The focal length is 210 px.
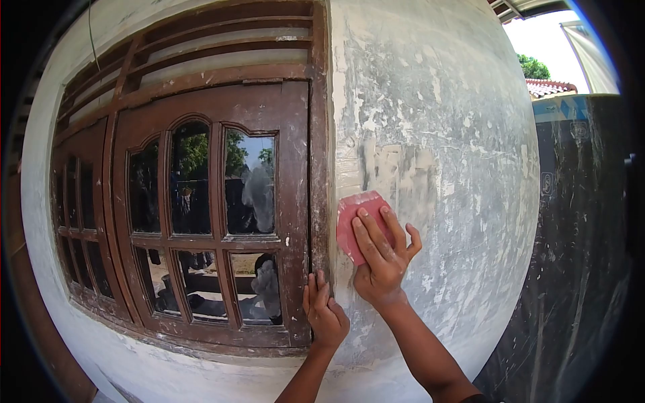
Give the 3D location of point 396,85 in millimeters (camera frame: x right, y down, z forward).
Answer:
(153, -250, 351)

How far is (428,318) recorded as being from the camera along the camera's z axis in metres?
0.44

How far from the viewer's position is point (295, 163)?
380 mm

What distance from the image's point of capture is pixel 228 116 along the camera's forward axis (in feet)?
1.14

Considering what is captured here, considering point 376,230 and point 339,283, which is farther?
point 339,283

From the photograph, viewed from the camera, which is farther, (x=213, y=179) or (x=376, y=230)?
(x=213, y=179)

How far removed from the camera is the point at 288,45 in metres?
0.35

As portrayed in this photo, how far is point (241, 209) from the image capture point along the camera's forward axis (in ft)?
1.27

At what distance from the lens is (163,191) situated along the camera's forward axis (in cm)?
34.2

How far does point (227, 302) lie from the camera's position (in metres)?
0.39

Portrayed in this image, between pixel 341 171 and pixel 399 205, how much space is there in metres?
0.13

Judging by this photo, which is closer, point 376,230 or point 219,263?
point 376,230

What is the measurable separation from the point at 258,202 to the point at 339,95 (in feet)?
0.83

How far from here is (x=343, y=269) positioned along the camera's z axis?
1.250 ft

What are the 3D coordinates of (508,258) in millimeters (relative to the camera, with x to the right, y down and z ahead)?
(655, 184, 481)

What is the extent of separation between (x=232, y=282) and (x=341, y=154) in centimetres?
34.6

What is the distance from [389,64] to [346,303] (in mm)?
514

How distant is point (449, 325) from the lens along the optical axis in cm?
46.0

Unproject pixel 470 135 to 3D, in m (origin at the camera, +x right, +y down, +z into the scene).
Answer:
(0.372, -0.178, 0.397)

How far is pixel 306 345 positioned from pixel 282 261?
24.0 cm

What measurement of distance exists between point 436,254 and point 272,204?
379 mm
